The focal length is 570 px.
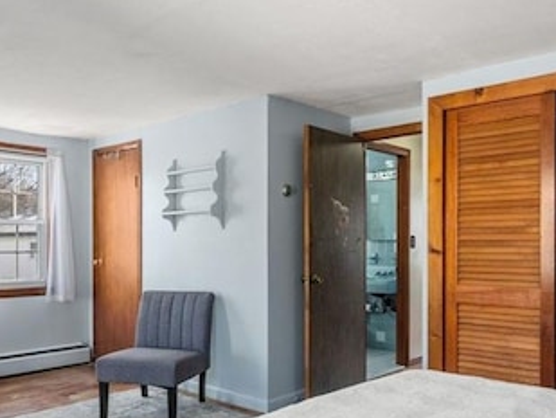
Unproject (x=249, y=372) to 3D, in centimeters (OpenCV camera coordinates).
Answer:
(-22, 122, 408)

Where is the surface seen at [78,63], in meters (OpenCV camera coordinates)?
(-1.18, -0.84, 3.39)

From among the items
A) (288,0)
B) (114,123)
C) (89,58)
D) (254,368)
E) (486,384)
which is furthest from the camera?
(114,123)

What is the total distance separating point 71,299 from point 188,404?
200 cm

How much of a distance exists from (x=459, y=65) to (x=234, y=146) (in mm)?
1650

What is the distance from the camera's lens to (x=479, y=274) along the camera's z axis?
3.50m

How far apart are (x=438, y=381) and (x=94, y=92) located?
3.03 meters

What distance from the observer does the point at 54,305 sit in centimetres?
542

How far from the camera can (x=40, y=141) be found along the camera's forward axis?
17.8 feet

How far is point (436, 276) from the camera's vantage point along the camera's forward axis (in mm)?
3640

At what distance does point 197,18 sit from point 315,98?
1657mm

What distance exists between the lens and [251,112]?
4.24 meters

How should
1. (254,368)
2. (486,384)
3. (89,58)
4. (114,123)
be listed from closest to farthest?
(486,384)
(89,58)
(254,368)
(114,123)

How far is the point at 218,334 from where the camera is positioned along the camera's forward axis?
170 inches

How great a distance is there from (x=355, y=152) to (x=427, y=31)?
1.82m

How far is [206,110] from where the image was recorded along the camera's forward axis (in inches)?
180

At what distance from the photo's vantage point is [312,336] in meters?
4.06

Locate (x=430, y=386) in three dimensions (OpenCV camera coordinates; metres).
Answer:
(0.56, 0.65, 2.04)

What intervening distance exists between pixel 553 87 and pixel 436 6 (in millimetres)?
1062

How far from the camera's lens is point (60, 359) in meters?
5.34

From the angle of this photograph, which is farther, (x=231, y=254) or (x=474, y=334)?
(x=231, y=254)

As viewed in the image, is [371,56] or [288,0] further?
[371,56]
